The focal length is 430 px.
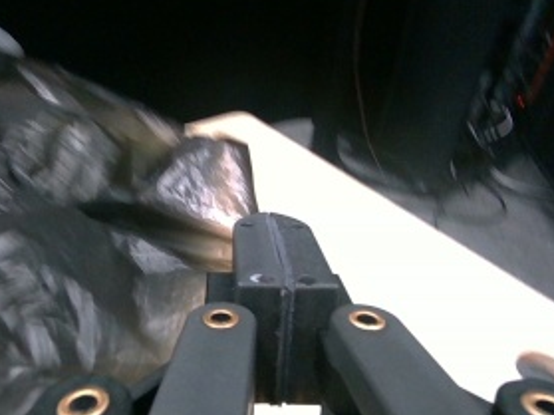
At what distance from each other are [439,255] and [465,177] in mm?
1517

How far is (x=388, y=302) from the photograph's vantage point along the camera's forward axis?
16.70 inches

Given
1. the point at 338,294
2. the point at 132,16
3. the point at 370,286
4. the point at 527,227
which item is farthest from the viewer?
the point at 527,227

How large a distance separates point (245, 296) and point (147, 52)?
1.263m

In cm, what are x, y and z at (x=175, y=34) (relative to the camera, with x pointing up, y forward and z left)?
(49.9, 122.5, 29.4)

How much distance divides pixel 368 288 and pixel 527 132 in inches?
69.31

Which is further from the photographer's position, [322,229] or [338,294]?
[322,229]

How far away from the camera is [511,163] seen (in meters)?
1.975

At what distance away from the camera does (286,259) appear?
90 millimetres

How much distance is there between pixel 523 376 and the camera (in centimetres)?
37.5

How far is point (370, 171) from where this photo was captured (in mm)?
1811

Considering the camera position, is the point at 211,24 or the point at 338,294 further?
the point at 211,24

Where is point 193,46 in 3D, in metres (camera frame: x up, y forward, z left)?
(0.481, 1.277, 0.252)

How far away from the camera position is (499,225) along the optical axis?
1698 millimetres

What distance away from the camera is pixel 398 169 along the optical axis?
175.9cm

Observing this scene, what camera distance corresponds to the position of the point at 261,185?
0.567 meters

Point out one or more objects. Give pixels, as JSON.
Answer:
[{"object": "bag", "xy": [2, 267]}]
